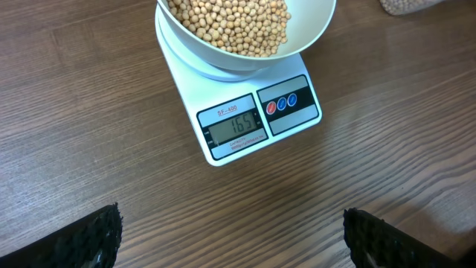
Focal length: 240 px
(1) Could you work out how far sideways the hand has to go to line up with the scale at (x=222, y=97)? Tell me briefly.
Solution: That's 0.017 m to the left.
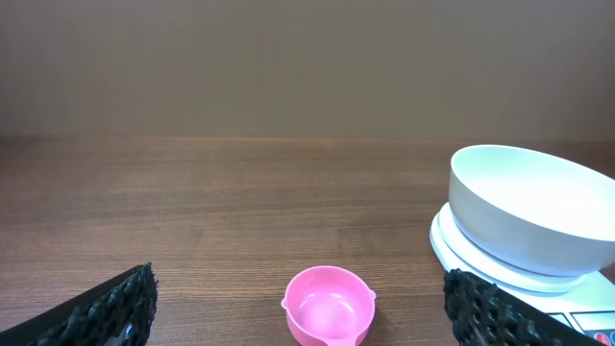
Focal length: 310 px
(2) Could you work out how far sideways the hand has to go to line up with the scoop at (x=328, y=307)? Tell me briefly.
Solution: That's 0.019 m to the right.
